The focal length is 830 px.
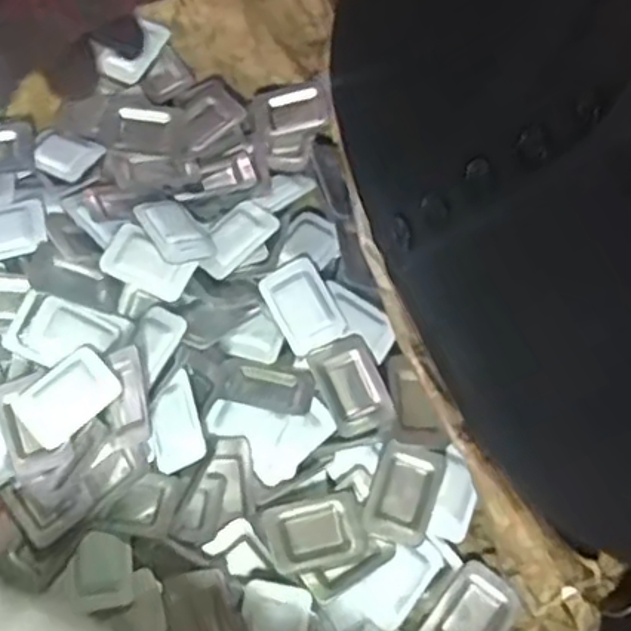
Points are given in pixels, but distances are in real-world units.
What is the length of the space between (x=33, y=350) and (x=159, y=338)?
54 millimetres

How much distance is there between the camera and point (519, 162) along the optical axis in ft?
0.85

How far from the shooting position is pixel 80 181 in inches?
14.76

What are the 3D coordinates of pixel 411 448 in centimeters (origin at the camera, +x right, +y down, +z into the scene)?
(3.9, 5.5, 35.5)

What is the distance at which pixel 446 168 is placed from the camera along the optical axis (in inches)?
11.05

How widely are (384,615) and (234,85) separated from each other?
262 millimetres

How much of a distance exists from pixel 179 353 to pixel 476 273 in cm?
13.0

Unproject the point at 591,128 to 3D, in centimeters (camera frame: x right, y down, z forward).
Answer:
(7.6, -5.2, 23.9)

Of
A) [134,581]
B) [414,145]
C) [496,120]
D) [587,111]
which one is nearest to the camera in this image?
[587,111]

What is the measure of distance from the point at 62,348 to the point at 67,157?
96mm

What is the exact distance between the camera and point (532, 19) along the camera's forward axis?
24.4 centimetres

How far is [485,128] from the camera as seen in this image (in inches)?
10.48

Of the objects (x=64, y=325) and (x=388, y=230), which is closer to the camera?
(x=388, y=230)

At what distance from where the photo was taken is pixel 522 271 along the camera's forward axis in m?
0.27

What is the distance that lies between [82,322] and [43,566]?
0.10m

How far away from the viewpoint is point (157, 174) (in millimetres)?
386

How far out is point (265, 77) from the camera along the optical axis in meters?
0.42

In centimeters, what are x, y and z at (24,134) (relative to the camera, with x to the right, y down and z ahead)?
(-13.9, -8.7, 38.3)

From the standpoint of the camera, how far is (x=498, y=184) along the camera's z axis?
10.54 inches

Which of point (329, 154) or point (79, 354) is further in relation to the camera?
point (329, 154)

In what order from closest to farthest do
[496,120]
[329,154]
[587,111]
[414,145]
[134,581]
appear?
1. [587,111]
2. [496,120]
3. [414,145]
4. [134,581]
5. [329,154]

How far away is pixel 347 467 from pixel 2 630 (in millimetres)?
155

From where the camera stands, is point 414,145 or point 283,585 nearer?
point 414,145
